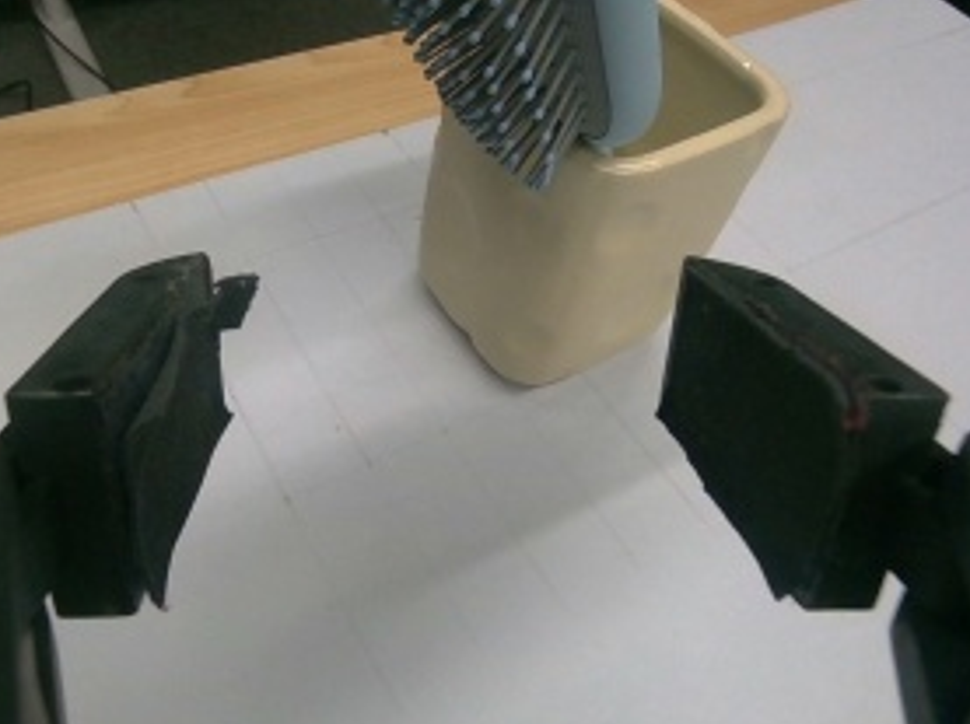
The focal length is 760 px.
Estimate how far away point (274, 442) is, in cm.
25.8
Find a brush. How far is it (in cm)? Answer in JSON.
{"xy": [527, 15], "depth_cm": 13.8}
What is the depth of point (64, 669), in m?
0.21
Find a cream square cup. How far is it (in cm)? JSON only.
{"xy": [548, 264], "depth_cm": 22.2}
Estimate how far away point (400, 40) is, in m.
0.43
